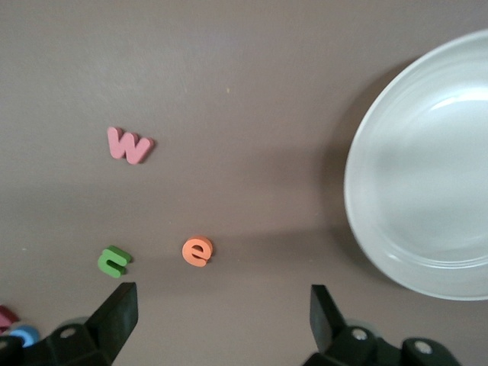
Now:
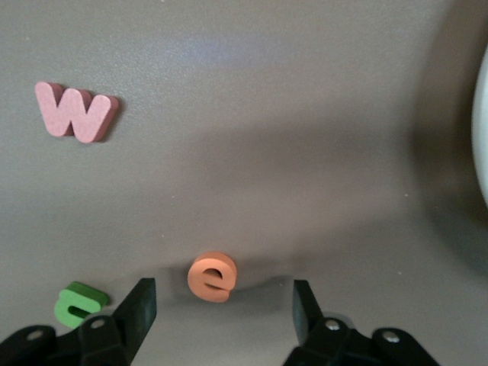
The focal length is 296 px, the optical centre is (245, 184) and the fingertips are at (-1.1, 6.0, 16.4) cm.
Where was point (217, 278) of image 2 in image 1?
[200, 251]
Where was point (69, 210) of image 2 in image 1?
[115, 202]
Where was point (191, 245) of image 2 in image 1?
[187, 229]
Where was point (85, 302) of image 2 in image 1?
[117, 258]
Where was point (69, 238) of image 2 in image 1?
[113, 218]
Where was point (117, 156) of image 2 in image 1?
[148, 173]
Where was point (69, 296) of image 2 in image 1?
[108, 254]
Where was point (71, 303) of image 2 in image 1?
[109, 258]
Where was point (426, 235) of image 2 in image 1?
[325, 238]
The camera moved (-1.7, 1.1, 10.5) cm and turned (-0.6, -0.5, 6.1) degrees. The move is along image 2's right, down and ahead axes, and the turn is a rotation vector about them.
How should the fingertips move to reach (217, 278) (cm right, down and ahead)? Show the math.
Match in image 1: (200, 251)
Lens distortion: small
Without the rotation = (200, 251) rotated by (0.6, 0.5, -6.1) degrees = (210, 252)
Disparity in y = 252 − 278 = -26 px
Pixels from centre = 252 − 184 = 68 px
Depth = (focal length × move down − pixels from centre × move ahead) ÷ disparity = (296 × 1.1 − 68 × 10.5) ÷ (-26) = (325.6 − 714) ÷ (-26) = -388.4 ÷ (-26) = 14.9 cm
Right of the camera = (x − centre x) × depth ÷ focal length = (217 − 245) × 14.9 ÷ 296 = -1.4 cm
Down from the camera = (y − centre y) × depth ÷ focal length = (278 − 184) × 14.9 ÷ 296 = 4.7 cm
From the fingertips = (right, down, depth) − fingertips = (-1.4, 4.7, 14.9) − (-1.1, 6.0, 16.4) = (-0.3, -1.3, -1.5) cm
Between the fingers? maybe
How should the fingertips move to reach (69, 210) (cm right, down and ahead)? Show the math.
Match in image 1: (115, 202)
Lens distortion: small
Without the rotation = (115, 202) rotated by (0.6, 0.5, -6.1) degrees = (121, 212)
Disparity in x = 121 − 69 = 52 px
Pixels from centre = 121 − 245 = -124 px
Depth = (focal length × move right − pixels from centre × move ahead) ÷ disparity = (296 × (-1.7) − (-124) × 10.5) ÷ 52 = (-503.2 − (-1302)) ÷ 52 = 798.8 ÷ 52 = 15.4 cm
Right of the camera = (x − centre x) × depth ÷ focal length = (69 − 245) × 15.4 ÷ 296 = -9.2 cm
Down from the camera = (y − centre y) × depth ÷ focal length = (210 − 184) × 15.4 ÷ 296 = 1.4 cm
From the fingertips = (right, down, depth) − fingertips = (-9.2, 1.4, 15.4) − (-1.1, 6.0, 16.4) = (-8.1, -4.6, -1.0) cm
Between the fingers? no
